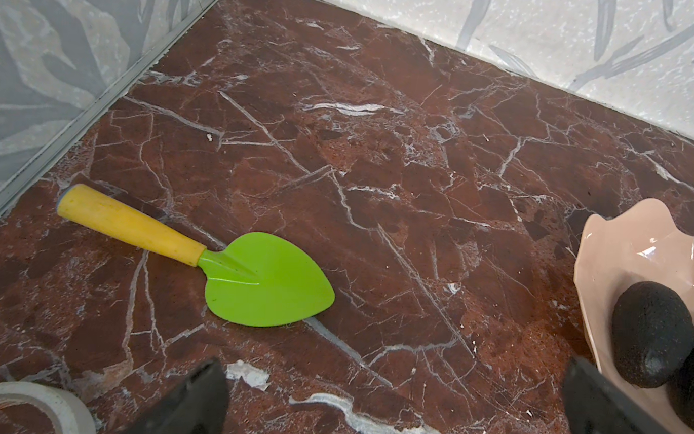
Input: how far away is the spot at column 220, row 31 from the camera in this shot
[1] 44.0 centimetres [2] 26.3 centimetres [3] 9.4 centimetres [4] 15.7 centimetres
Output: 1
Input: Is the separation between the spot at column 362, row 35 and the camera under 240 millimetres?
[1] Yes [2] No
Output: 2
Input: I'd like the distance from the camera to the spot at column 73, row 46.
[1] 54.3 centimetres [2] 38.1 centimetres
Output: 2
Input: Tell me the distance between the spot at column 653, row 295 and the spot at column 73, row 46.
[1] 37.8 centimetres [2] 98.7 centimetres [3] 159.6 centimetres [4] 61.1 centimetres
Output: 4
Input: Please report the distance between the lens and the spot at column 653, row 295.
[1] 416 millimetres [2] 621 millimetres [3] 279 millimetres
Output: 3
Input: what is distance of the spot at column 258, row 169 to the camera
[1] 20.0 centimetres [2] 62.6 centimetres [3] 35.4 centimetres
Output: 3
